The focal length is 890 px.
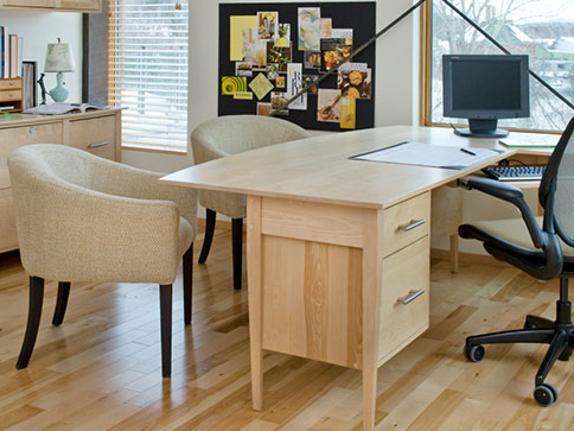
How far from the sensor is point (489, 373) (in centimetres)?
328

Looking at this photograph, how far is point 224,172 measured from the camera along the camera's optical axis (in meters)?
3.10

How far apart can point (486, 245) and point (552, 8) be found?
6.17 ft

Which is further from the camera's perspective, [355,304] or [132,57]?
[132,57]

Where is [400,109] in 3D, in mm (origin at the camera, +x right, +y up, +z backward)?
(639, 596, -4961)

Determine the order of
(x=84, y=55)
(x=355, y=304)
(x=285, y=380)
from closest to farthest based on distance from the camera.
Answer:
(x=355, y=304) → (x=285, y=380) → (x=84, y=55)

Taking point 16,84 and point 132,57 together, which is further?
point 132,57

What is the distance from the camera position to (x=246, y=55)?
5419mm

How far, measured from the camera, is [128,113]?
615cm

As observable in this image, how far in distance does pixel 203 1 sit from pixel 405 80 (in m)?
1.45

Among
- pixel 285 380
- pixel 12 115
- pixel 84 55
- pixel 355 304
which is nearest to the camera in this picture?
pixel 355 304

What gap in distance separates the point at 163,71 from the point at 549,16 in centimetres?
258

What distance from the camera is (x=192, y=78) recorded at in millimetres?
5660

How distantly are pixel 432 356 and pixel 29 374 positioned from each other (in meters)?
1.51

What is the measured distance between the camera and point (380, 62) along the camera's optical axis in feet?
16.3

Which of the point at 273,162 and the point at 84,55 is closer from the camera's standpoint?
the point at 273,162

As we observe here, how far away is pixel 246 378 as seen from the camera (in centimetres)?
325

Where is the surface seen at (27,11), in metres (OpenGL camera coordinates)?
(-1.57, 1.24, -5.41)

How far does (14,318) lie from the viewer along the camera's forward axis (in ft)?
12.9

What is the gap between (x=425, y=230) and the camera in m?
3.02

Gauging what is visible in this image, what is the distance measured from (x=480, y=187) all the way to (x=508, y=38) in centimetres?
191

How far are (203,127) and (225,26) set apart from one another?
4.19ft

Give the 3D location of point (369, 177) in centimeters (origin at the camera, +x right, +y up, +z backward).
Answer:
(28, 13, -302)
